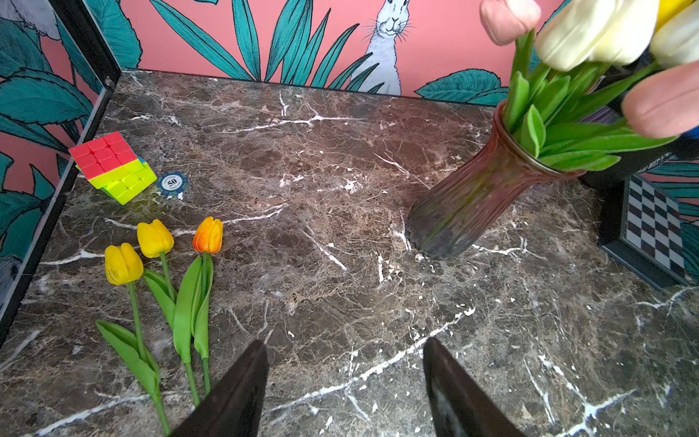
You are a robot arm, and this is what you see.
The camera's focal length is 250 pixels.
Q: If you removed whichever of the ribbed brown vase or the colour cube at pixel column 115, row 170 is further left in the image, which would remain?
A: the ribbed brown vase
Q: Would moving the gripper right in the camera's view bring it closer to the colour cube at pixel column 115, row 170?
A: no
Q: Taking the ribbed brown vase as zero, is the gripper's sideways error toward the camera's right or left?
A: left
